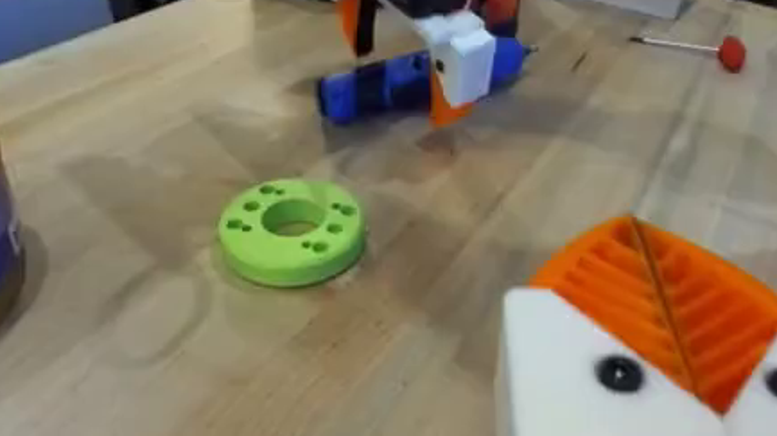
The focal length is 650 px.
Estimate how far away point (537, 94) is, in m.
0.620
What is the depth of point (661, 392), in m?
0.110
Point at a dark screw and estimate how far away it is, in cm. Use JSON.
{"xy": [616, 370], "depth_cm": 11.6}
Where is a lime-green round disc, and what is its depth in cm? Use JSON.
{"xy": [293, 228], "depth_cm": 42.9}
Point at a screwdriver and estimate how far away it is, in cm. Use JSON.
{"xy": [733, 51], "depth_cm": 70.5}
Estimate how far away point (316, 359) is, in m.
0.350
